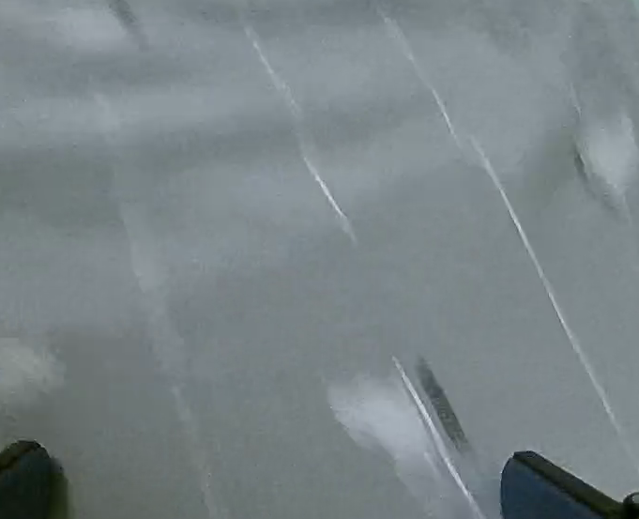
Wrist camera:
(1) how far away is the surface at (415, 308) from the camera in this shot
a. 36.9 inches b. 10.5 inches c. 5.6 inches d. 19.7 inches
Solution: c
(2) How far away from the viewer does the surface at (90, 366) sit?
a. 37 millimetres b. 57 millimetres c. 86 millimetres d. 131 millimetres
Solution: d
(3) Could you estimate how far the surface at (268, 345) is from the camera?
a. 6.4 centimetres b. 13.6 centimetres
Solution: b
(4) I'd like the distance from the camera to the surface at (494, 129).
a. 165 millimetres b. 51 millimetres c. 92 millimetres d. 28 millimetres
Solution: a
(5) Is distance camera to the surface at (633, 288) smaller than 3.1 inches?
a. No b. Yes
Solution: a
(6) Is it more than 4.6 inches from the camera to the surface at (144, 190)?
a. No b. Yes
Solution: b
